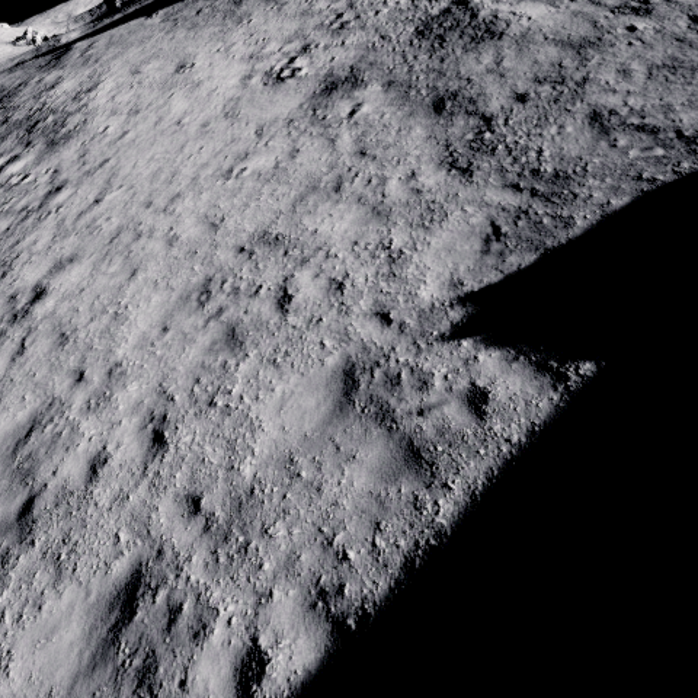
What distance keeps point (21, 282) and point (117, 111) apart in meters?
10.1

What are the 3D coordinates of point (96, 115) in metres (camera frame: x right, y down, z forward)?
(-9.87, -9.09, 18.21)

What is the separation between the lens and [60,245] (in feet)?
40.0

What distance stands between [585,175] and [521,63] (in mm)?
6046

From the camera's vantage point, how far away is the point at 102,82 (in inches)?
828

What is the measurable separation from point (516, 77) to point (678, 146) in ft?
17.4

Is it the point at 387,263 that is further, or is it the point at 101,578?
the point at 387,263

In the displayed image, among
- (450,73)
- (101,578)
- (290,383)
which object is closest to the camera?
(101,578)

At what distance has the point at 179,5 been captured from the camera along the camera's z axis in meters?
27.7

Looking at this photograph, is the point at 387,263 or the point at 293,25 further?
the point at 293,25

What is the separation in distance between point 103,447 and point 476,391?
19.2 ft

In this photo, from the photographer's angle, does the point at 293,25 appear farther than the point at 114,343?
Yes

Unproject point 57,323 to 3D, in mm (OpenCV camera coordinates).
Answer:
(-6309, -532, 9917)

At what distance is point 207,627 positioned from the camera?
201 inches

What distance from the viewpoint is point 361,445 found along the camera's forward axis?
6283 millimetres

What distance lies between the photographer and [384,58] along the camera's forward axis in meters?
15.6

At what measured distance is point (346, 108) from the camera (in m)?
13.8

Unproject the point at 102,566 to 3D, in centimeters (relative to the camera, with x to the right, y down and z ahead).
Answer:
(-324, 287, 596)

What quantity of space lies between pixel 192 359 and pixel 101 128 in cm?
1372

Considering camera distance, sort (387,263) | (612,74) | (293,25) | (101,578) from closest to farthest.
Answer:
(101,578), (387,263), (612,74), (293,25)

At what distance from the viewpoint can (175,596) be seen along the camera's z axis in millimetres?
5468

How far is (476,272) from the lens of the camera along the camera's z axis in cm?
813

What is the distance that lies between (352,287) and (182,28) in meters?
23.0
